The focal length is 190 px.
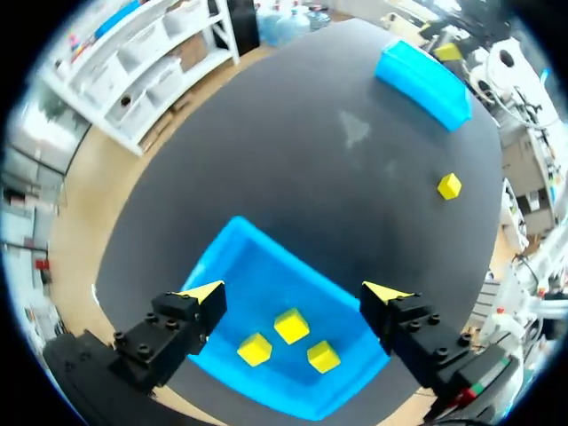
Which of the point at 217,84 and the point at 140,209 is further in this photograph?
the point at 217,84

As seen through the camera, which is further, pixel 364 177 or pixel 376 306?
pixel 364 177

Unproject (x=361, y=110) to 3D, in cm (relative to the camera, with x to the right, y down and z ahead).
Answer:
(12.0, -18.5, 27.2)

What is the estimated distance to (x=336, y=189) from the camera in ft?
0.81

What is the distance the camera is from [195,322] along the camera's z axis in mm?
65

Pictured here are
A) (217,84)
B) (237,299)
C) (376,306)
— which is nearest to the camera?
(376,306)

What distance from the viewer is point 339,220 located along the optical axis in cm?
23.9

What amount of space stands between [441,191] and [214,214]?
0.37 m

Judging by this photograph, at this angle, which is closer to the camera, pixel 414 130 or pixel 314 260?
pixel 314 260

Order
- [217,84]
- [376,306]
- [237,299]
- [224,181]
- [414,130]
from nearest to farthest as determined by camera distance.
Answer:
[376,306], [237,299], [224,181], [414,130], [217,84]

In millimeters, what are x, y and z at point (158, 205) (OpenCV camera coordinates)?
(-210, -18, 238)

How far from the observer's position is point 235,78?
283mm

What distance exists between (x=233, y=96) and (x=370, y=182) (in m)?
0.28

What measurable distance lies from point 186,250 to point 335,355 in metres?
0.24

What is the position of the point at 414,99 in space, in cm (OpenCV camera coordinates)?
(26.1, -25.1, 27.9)

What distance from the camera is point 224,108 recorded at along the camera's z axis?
26.9 centimetres

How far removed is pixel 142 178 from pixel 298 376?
16.15 inches

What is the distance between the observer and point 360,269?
22.9cm

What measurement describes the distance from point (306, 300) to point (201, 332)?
17.3 cm

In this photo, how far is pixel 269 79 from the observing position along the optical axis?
0.923ft

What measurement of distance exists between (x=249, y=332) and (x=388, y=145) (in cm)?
35.1

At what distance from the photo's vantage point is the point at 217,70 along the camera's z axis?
1.13 m

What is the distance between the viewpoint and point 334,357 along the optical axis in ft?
0.58
